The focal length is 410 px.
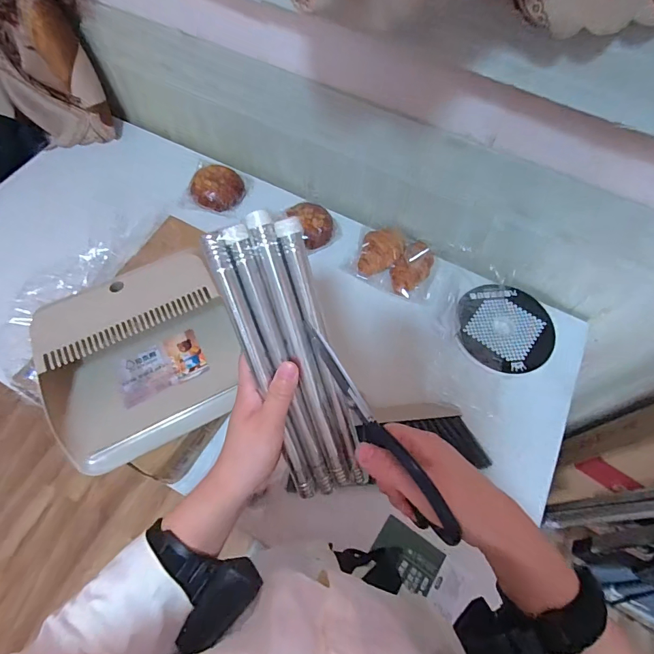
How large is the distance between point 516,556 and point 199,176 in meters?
0.814

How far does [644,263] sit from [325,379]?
59.0cm

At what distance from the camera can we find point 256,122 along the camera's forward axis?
75.7 cm

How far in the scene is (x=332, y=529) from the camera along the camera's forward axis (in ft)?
1.938

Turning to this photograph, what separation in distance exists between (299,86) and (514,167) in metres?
0.365

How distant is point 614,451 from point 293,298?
92.4cm

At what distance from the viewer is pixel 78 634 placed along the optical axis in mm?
285

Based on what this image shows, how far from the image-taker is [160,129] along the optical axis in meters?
0.952

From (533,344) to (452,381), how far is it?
175 mm

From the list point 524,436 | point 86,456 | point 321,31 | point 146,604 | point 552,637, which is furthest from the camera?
point 524,436

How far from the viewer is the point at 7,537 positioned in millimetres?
1168

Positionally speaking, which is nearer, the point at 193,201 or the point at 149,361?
the point at 149,361

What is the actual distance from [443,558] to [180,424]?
16.26 inches

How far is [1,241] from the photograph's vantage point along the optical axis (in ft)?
2.754

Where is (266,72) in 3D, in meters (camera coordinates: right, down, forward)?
(-0.102, -0.426, 0.682)

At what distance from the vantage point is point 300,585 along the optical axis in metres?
0.280

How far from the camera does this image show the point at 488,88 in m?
0.537

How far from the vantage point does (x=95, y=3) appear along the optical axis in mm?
744

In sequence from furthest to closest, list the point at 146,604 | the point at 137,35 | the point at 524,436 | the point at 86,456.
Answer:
1. the point at 137,35
2. the point at 524,436
3. the point at 86,456
4. the point at 146,604

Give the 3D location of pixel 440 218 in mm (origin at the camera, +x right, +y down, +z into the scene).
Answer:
(208, -199, 747)

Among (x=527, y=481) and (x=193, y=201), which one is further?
(x=193, y=201)

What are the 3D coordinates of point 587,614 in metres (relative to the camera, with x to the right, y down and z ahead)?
(0.172, 0.189, 0.269)

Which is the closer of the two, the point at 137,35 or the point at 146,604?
the point at 146,604
